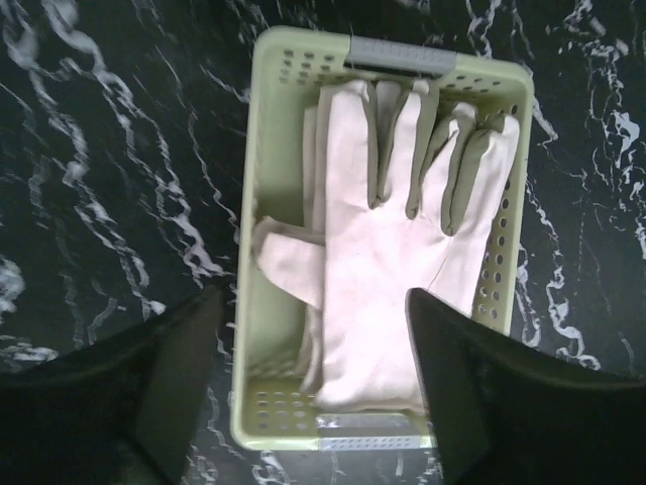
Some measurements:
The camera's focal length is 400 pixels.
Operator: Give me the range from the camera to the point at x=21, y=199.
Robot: I'd estimate 0.324m.
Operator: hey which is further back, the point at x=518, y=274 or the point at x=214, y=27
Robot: The farther one is the point at x=518, y=274.
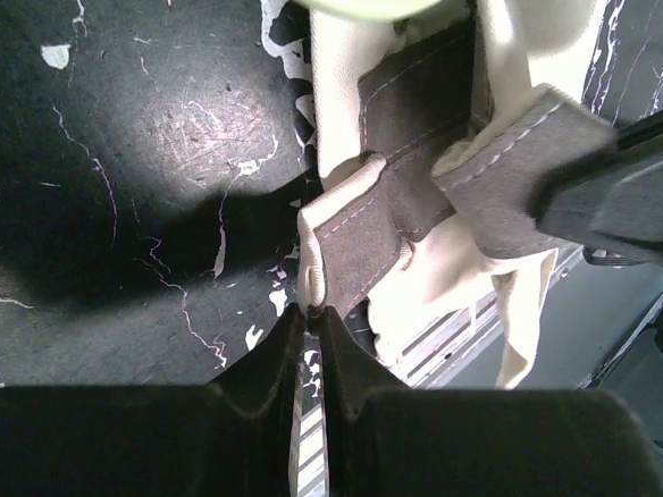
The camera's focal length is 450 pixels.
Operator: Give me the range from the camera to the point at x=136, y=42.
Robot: I'd estimate 0.102m.
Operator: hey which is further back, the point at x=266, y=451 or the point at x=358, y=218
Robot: The farther one is the point at x=358, y=218.
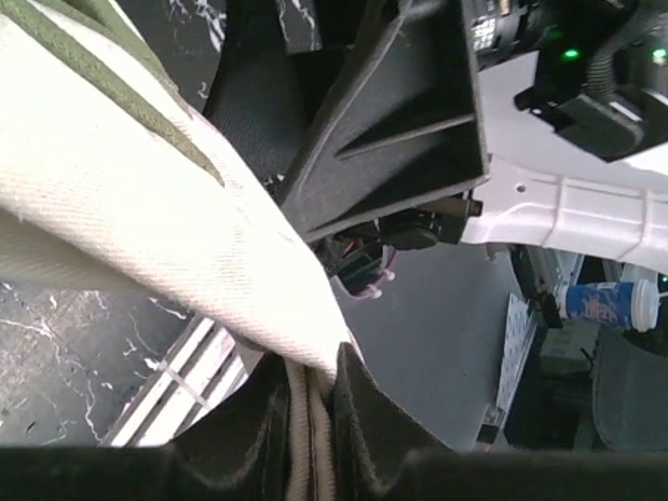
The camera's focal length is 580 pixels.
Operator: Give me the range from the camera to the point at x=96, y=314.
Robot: I'd estimate 0.374m.
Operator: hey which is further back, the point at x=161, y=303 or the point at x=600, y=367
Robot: The farther one is the point at x=600, y=367.
